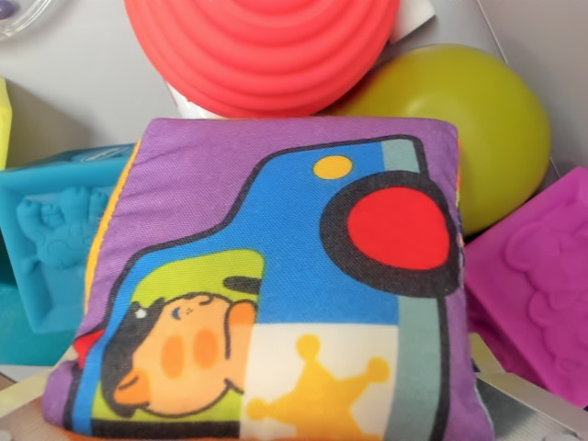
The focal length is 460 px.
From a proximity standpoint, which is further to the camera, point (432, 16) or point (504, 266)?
point (432, 16)

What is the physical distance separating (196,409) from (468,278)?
10.0cm

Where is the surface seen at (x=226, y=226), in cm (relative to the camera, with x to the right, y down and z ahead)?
(-1.3, 0.1, 8.3)

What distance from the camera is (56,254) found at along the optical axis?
0.149 metres

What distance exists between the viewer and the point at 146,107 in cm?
19.1

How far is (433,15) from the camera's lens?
0.554ft

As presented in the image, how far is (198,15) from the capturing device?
115 millimetres

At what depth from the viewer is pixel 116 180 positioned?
0.145 m

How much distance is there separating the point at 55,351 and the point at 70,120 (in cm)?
10.3

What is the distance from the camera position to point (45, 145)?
0.637 feet

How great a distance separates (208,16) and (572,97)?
0.362 feet

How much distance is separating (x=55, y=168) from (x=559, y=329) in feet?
0.516

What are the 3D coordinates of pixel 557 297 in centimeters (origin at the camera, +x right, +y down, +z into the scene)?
(7.6, 2.2, 13.9)

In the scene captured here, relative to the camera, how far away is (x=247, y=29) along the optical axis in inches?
4.54

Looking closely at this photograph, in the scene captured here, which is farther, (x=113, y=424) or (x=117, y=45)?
(x=117, y=45)

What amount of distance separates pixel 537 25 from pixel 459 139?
4.4cm

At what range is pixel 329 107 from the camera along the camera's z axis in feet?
0.484

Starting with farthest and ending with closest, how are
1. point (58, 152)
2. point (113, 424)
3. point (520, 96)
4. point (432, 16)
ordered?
point (58, 152) → point (432, 16) → point (520, 96) → point (113, 424)

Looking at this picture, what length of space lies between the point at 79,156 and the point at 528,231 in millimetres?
151

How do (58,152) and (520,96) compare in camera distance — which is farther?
(58,152)

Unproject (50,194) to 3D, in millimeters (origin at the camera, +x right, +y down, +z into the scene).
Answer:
(-78, -9, 146)

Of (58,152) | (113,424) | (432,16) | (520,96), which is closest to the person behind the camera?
(113,424)

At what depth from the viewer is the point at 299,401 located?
0.067 m
